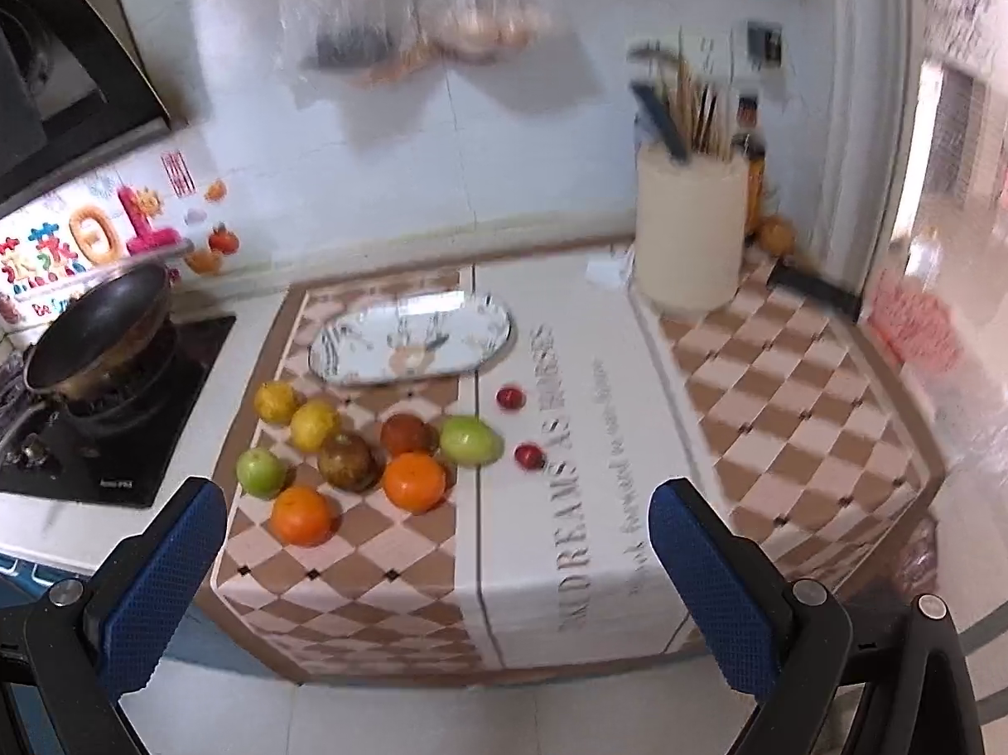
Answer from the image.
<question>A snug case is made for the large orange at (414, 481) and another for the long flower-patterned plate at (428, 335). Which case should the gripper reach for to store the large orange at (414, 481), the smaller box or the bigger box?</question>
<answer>the smaller box</answer>
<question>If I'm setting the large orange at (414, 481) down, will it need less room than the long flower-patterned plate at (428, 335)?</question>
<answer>yes</answer>
